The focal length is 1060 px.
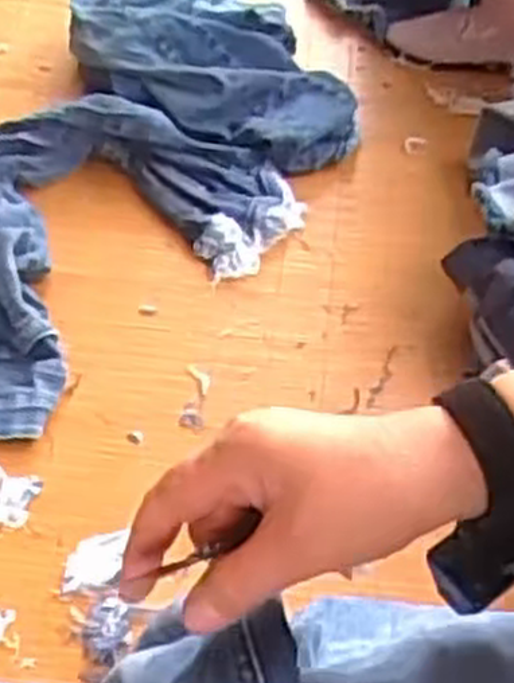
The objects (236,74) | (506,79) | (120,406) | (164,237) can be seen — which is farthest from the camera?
(506,79)

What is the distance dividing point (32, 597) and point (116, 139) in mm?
645

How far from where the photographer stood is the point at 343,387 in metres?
1.168

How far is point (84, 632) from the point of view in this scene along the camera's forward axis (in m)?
0.939

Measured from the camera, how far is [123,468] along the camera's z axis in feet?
3.570

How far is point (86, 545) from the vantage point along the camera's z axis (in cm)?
101.0

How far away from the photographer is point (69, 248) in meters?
1.304

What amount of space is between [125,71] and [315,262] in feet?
1.322

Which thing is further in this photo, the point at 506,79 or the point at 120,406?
the point at 506,79

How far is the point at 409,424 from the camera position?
0.407 metres

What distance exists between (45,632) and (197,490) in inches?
23.16

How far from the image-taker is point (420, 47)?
1660 mm

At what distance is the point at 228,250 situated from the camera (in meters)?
1.298

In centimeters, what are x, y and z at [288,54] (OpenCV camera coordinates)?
(4.6, -41.8, 156.7)

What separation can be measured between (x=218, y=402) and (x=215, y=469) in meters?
0.728

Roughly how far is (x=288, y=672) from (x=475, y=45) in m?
1.395

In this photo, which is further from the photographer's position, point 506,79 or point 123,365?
point 506,79

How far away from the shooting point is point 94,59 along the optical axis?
1.506 metres

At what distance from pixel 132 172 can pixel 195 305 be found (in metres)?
0.243

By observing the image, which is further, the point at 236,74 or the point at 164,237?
the point at 236,74

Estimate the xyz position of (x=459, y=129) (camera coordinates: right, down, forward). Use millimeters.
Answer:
(293, -305, 1547)

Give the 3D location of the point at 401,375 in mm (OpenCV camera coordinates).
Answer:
(162, 39, 1190)

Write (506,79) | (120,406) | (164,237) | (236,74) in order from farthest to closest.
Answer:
(506,79) → (236,74) → (164,237) → (120,406)
